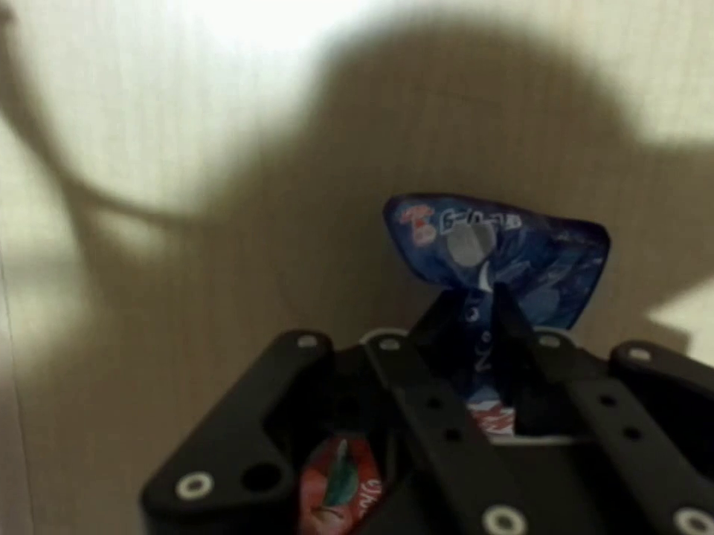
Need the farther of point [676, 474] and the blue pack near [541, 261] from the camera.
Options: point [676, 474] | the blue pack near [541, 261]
the blue pack near [541, 261]
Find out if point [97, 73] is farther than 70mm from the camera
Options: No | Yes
Yes
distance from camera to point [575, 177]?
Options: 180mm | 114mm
180mm
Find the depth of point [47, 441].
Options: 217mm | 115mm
217mm
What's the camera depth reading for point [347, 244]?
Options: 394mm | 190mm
190mm
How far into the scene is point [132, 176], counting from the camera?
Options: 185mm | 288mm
185mm
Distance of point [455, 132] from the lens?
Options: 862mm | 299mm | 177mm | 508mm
177mm
